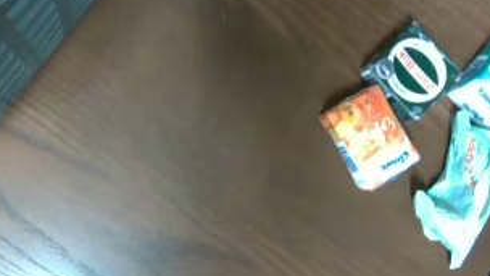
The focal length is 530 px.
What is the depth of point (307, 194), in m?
0.448
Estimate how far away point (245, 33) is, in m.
0.457
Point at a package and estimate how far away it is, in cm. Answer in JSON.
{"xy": [363, 125], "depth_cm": 43.0}
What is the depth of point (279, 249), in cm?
43.9
